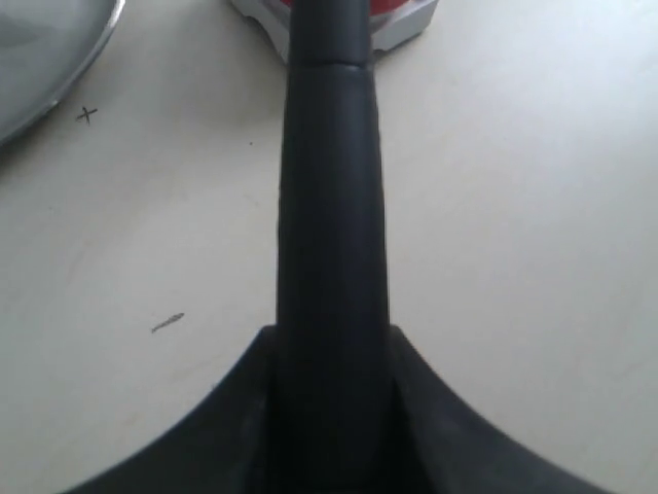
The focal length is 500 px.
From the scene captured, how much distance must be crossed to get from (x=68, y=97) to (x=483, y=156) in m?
0.20

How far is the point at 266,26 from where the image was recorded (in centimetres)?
24.4

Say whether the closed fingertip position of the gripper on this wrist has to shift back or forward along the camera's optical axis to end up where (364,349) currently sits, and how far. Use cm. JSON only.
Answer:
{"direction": "back", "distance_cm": 3.8}

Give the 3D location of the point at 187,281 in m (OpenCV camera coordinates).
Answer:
(-0.058, 0.024, 0.212)

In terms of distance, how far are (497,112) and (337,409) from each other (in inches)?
8.53

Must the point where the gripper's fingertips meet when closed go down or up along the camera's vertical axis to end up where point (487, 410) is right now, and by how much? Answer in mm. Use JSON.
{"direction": "down", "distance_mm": 44}

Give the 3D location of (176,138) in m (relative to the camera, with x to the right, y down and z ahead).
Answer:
(-0.070, -0.040, 0.235)

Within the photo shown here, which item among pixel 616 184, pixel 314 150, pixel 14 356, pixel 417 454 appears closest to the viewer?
pixel 417 454

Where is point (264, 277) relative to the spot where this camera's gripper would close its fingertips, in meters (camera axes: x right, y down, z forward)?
(-0.028, -0.009, 0.097)

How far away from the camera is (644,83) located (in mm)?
275

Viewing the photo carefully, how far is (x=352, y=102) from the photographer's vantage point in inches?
3.57

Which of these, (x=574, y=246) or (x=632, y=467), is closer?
(x=632, y=467)

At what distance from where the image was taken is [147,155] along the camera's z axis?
0.23m

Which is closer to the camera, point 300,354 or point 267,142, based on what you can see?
point 300,354

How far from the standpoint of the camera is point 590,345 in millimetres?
222

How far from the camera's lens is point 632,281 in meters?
0.23

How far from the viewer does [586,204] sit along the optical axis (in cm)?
24.6

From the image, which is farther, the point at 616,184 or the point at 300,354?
the point at 616,184

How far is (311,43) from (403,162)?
0.15 m

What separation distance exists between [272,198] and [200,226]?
0.03m

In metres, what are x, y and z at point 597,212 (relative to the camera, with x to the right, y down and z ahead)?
(0.130, -0.006, 0.245)

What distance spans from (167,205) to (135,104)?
54mm

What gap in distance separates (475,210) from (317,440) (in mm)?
183

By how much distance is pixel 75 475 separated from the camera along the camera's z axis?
184 mm

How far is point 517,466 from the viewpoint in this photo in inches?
2.47

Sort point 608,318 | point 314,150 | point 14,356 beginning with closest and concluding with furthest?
point 314,150, point 14,356, point 608,318

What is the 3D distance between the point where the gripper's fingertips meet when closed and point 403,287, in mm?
107
